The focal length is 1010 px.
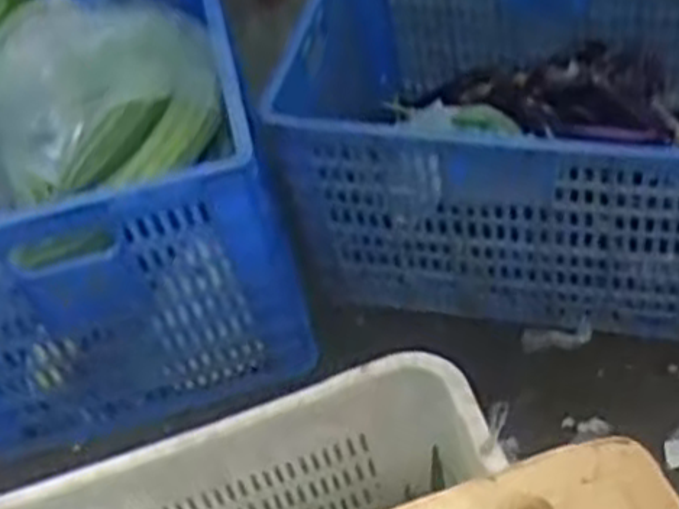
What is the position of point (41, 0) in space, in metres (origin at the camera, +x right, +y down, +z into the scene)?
(-0.462, -0.399, 1.695)

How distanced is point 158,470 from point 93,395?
1.183ft

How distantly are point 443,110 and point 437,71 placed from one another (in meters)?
0.236

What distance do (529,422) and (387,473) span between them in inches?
9.78

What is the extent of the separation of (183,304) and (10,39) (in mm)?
550

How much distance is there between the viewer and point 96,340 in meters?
1.314

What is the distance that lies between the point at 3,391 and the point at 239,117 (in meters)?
0.458

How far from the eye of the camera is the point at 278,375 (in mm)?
1447

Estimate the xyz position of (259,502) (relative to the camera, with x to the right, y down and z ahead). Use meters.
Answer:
(-0.086, 0.274, 1.131)

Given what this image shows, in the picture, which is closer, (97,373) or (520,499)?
(520,499)

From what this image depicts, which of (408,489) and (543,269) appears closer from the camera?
(408,489)

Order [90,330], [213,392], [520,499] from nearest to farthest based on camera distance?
[520,499] < [90,330] < [213,392]

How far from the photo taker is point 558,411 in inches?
51.40

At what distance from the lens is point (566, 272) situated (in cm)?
135.5

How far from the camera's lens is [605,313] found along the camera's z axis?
1385mm

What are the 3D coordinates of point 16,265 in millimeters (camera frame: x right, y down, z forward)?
(-357, 13, 1202)

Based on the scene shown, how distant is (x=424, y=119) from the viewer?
5.272 ft

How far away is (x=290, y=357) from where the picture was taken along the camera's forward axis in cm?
143.1

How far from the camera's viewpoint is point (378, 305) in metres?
1.512

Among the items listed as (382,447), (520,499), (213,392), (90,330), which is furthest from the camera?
(213,392)

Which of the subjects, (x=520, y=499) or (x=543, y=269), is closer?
(x=520, y=499)

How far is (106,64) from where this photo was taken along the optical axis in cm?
144.8

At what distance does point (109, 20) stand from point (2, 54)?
159mm
